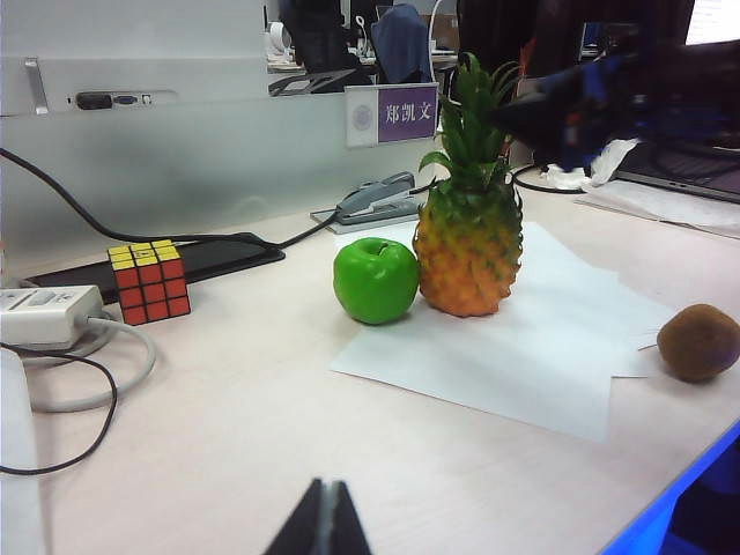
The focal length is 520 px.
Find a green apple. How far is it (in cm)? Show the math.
Location: (376, 271)
Opposite edges: (376, 238), (376, 323)
Apparent size = 323 − 238 = 85 px
Physical size ≈ 7.8 cm
Depth = focal length × physical size / apparent size = 520 × 7.8 / 85 = 47.7 cm
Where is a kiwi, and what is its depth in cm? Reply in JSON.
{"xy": [700, 340], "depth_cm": 39.1}
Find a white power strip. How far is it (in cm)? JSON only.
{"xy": [44, 317], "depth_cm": 41.1}
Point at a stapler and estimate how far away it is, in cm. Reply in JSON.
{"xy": [382, 202], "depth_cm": 74.1}
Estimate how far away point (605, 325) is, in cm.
48.3
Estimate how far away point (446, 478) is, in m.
0.32
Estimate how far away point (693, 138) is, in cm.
33.4
